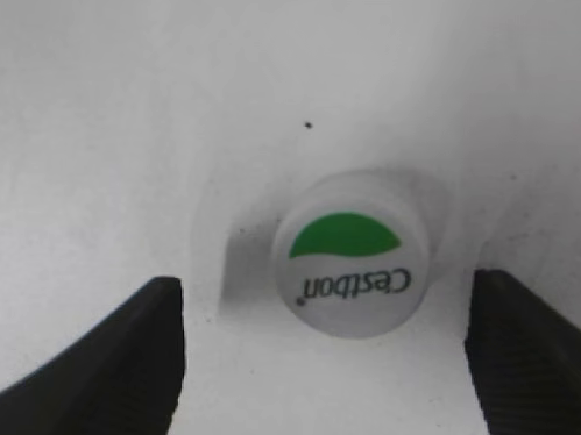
Lining my fingers up with the cap at (353, 252) takes a sideways move of 4 millimeters to the right.
In the eye-in-hand camera, the up/down gap between the gripper's aim and the cap at (353, 252) is 18 millimeters up.
